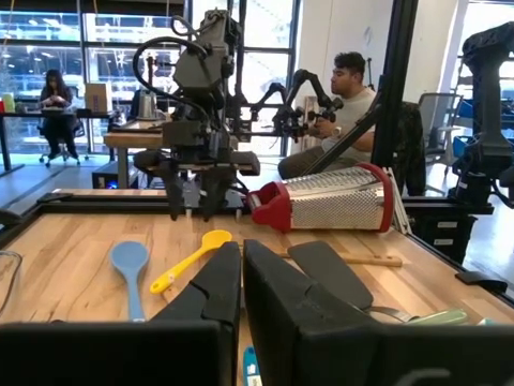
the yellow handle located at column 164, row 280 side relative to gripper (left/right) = left
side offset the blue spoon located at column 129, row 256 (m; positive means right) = -0.13
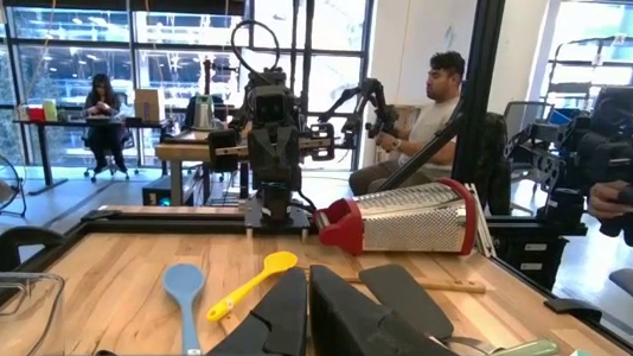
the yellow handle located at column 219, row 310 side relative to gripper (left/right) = left
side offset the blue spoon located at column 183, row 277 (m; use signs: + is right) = -0.14
